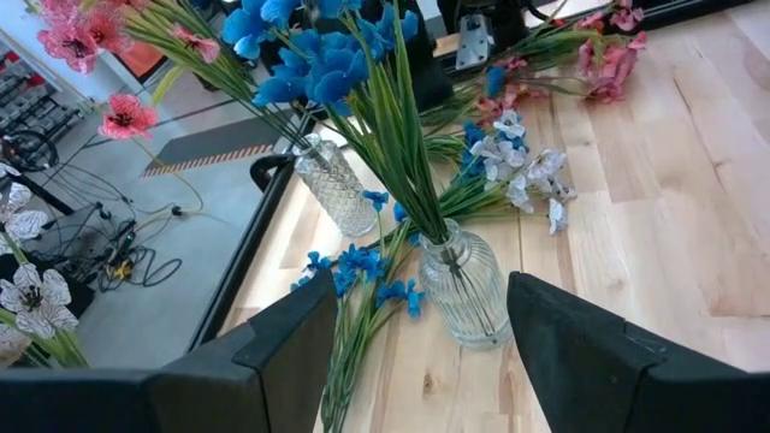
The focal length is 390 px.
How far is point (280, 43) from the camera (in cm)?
19.4
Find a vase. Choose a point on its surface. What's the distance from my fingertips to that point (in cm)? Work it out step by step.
Where the fingertips would meet: at (424, 288), depth ≈ 11.0 cm
Vase: at (461, 277), depth ≈ 28.8 cm
Ahead = object depth - fingertip depth = 28.8 - 11.0 = 17.8 cm
Right of the fingertips ≈ 4.4 cm
Down from the fingertips ≈ 2.3 cm
Distance = √(ahead² + right² + down²) = √(17.8² + 4.4² + 2.3²) = 18.5 cm
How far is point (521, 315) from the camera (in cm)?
9.6
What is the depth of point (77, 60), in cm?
25.0
